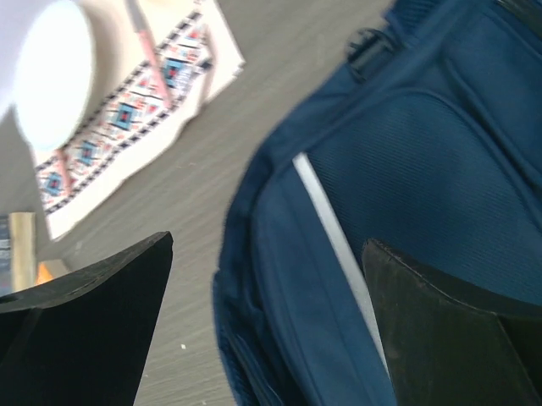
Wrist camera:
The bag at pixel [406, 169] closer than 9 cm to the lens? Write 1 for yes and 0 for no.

0

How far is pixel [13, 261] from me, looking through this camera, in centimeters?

Pixel [13, 261] sits about 54.5 cm away.

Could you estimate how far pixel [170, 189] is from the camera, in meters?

0.388 m from the camera.

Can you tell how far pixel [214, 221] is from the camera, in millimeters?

That's 352 mm.

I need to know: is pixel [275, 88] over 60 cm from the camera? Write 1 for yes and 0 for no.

0

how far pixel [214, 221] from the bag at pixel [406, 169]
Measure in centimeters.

Looks like 21.5 cm.

